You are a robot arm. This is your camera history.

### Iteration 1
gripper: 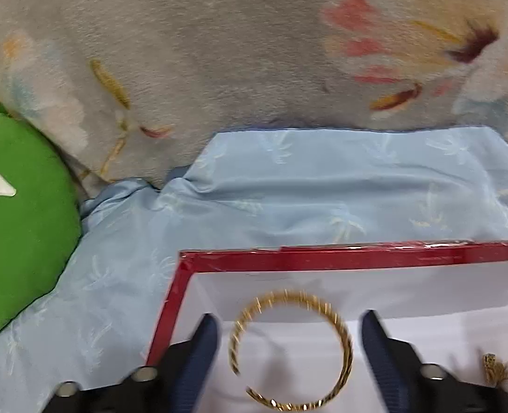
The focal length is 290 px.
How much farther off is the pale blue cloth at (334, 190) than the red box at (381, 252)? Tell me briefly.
Just about 11.4 centimeters.

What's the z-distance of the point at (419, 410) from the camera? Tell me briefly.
The camera is 5.3 centimeters from the point at (419, 410).

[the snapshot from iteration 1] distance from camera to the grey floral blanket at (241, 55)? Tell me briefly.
23.9 centimeters from the camera.


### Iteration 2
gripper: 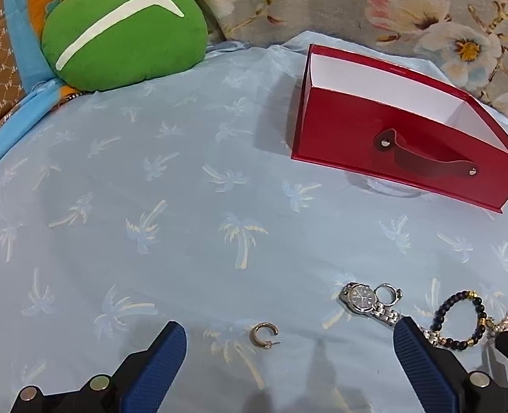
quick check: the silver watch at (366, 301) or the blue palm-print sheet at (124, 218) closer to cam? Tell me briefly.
The silver watch sits closer.

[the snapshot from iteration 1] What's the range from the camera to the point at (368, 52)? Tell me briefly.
It's 21.5 centimeters away.

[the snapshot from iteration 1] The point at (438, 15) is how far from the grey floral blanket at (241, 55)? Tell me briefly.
The distance is about 17.8 centimeters.


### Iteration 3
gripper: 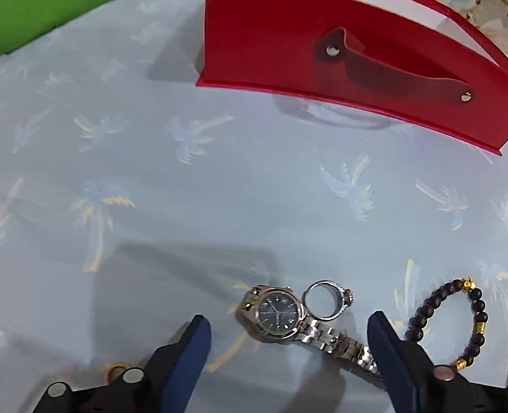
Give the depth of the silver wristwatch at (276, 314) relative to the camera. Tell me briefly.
Close to 12.3 centimeters.

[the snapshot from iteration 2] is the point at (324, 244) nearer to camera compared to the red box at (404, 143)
Yes

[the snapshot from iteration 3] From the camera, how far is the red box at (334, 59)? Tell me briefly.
I'd say 19.2 centimeters.

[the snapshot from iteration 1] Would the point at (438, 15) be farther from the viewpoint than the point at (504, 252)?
Yes

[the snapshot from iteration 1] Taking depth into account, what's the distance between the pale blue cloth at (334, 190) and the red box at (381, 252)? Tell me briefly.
Looks like 12.1 centimeters.

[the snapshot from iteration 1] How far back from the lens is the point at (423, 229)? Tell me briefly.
22.5 centimeters, roughly.

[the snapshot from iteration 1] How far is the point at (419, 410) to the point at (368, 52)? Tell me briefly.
About 25.8 centimeters apart.

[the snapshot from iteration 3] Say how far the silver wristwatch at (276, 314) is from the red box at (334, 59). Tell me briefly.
It's about 18.2 centimeters.

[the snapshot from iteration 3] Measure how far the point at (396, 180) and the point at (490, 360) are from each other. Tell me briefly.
It's about 14.1 centimeters.

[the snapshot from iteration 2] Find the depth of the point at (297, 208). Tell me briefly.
Estimated at 27.4 centimeters.

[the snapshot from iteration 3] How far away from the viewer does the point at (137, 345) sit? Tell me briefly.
It's roughly 11.3 centimeters from the lens.

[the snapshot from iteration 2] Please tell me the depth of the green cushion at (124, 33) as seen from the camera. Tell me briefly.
43.4 centimeters, roughly.

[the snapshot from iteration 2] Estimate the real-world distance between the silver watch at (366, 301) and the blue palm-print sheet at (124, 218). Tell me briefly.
I get 22.2 centimeters.

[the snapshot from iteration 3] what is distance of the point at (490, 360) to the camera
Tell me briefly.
The depth is 11.4 centimeters.

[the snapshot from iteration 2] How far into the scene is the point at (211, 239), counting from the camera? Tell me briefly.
It's 24.0 centimeters away.

